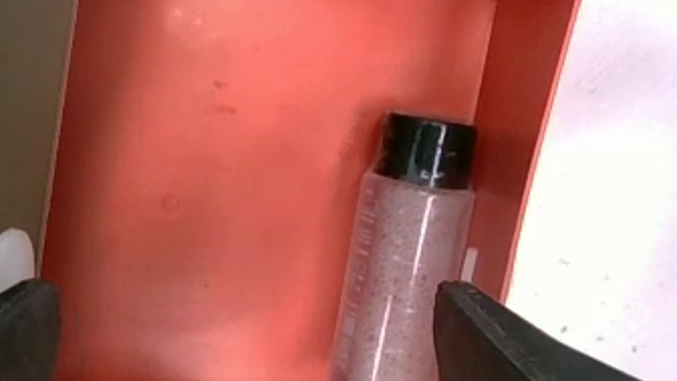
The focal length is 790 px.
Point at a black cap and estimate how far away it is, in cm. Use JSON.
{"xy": [428, 152], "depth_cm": 23.0}
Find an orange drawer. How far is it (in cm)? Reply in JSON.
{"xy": [210, 119], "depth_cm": 25.8}
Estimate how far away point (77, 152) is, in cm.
26.0
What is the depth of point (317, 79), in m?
0.255
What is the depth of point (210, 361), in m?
0.273
